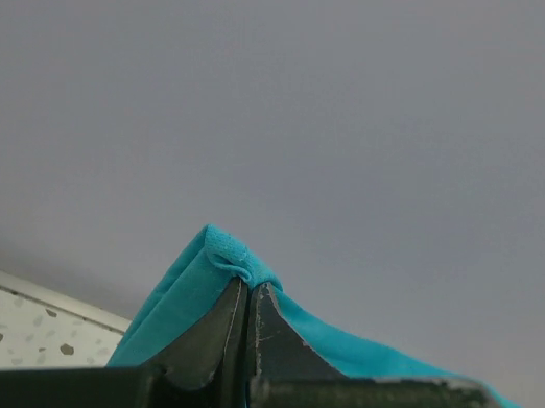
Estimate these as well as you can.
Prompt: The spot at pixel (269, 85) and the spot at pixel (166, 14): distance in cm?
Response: 10 centimeters

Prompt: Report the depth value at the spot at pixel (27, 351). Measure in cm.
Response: 52 centimeters

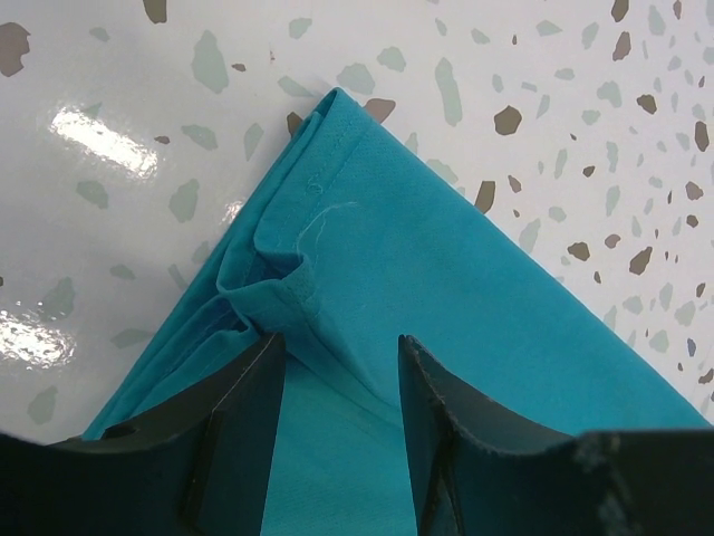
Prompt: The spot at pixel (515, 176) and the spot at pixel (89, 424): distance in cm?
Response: 23 centimeters

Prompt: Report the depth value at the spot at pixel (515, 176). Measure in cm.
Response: 23 centimeters

